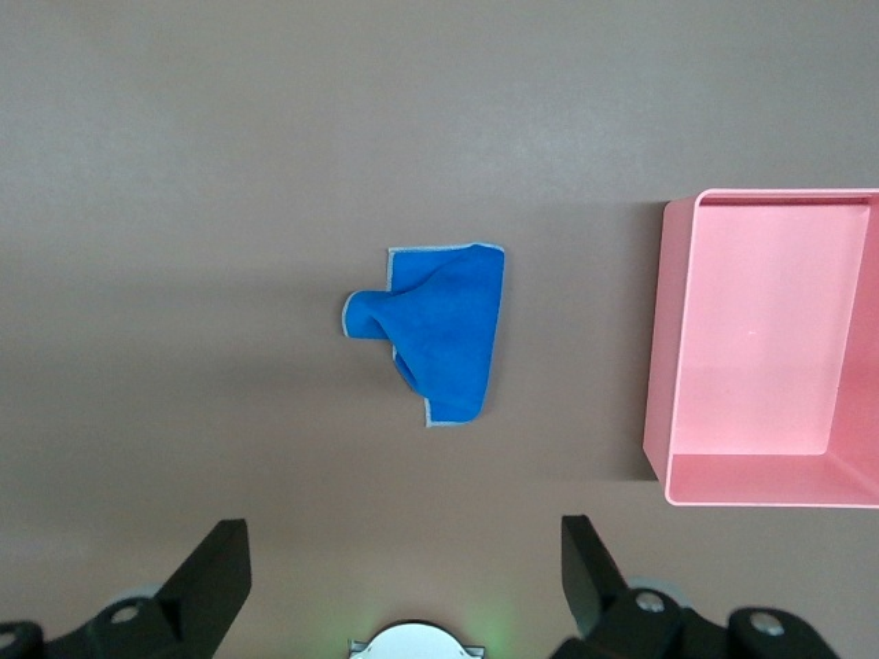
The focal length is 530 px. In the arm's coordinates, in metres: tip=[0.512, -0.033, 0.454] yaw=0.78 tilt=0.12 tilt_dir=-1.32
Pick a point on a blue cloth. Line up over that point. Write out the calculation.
Blue cloth: at (437, 309)
Going straight down, the gripper lands at: (453, 300)
Error right in the image ≈ -0.016 m
Error up in the image ≈ -0.009 m
Image right, in the arm's axes = (cos(yaw), sin(yaw)) = (cos(0.78), sin(0.78)) = (0.711, 0.703)
Image up, in the arm's axes = (-sin(yaw), cos(yaw)) = (-0.703, 0.711)
Move = error right · image right + error up · image up = -0.016 · (0.711, 0.703) + (-0.009) · (-0.703, 0.711) = (-0.005, -0.018) m
Goal = tip + move = (0.512, -0.033) + (-0.005, -0.018) = (0.507, -0.051) m
Length of the move = √((-0.005)² + (-0.018)²) = 0.019 m
Lined up to begin with (within 0.02 m)? 0.019 < 0.02, so yes
